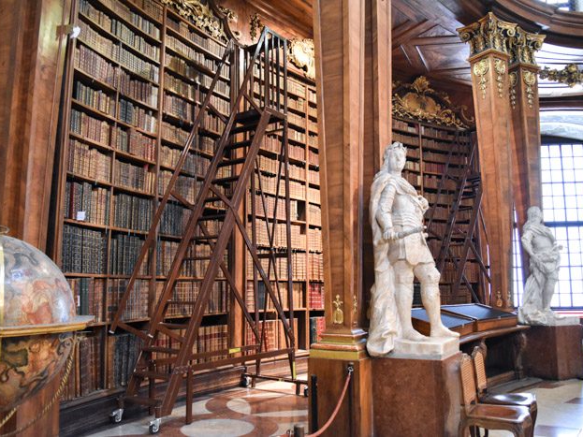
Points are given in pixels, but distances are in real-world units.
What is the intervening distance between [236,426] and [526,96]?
6.62 meters

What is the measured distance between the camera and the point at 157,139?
5.45m

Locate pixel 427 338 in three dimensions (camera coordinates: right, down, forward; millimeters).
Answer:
(972, 858, 3589)

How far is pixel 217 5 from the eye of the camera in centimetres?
656

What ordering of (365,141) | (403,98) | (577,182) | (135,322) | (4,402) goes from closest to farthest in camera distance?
1. (4,402)
2. (365,141)
3. (135,322)
4. (403,98)
5. (577,182)

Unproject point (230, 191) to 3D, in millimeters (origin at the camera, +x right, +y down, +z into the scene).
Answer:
(-778, -347, 6403)

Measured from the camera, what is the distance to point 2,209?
3.04m

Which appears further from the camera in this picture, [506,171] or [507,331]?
[506,171]

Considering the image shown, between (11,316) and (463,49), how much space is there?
927 centimetres

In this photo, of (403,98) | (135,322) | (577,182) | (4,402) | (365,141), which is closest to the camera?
(4,402)

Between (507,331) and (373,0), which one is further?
(507,331)

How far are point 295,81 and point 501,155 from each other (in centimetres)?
325

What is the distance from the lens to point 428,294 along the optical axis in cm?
370

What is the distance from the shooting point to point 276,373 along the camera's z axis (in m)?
6.52

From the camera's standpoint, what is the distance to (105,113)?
4.89 meters

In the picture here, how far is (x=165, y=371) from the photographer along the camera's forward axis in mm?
5232

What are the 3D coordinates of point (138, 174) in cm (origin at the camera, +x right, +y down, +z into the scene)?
(-161, -46, 528)

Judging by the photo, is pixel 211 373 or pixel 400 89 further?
pixel 400 89

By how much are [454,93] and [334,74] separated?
795 centimetres

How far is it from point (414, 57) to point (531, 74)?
2300mm

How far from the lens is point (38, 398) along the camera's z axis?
10.1 feet

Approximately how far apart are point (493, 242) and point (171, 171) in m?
4.56

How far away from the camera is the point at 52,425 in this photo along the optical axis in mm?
3177
